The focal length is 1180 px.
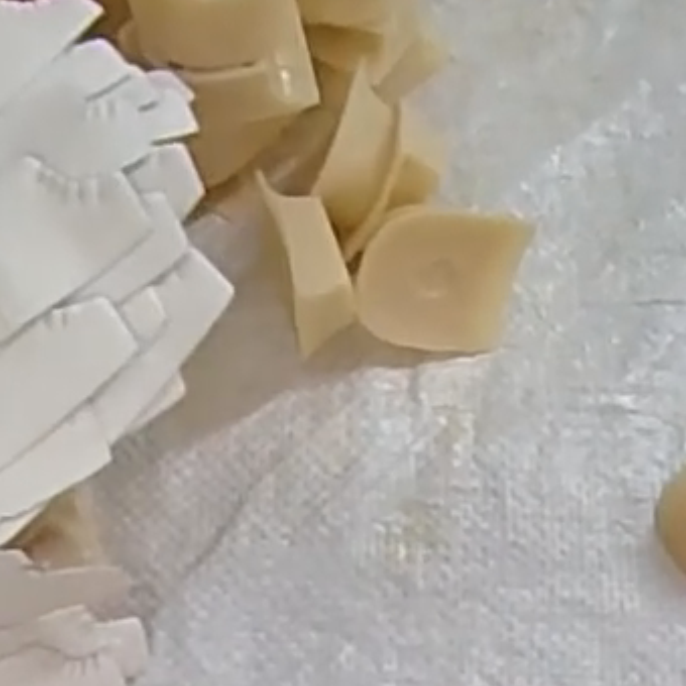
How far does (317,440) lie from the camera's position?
31.7cm

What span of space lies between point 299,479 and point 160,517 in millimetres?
38

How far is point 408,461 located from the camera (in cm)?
31.5

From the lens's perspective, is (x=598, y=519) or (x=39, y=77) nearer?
(x=39, y=77)

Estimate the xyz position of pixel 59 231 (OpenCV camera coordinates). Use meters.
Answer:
(-0.059, -0.023, 0.248)

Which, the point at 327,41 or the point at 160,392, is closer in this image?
the point at 160,392

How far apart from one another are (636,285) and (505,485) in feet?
0.246

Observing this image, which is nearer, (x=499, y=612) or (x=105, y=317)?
(x=105, y=317)

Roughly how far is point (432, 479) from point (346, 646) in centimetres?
5.1

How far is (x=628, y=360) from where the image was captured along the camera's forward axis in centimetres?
33.0

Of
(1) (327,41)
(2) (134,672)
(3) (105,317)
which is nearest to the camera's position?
(3) (105,317)

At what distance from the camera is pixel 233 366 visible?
12.95 inches

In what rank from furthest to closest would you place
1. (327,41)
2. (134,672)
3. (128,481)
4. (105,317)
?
(327,41) > (128,481) > (134,672) > (105,317)

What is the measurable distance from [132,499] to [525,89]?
0.179m

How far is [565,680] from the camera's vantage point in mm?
289

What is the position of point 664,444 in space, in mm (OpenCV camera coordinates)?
(87, 28, 319)

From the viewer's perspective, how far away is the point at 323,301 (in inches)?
11.86

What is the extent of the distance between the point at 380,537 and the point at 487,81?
15.7 cm

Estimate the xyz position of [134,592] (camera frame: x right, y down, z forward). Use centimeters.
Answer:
(-5.3, 6.4, 29.7)

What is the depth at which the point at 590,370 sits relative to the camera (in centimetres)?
32.9

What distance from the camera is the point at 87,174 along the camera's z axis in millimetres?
248

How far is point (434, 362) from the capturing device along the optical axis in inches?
13.02

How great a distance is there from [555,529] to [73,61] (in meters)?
0.166
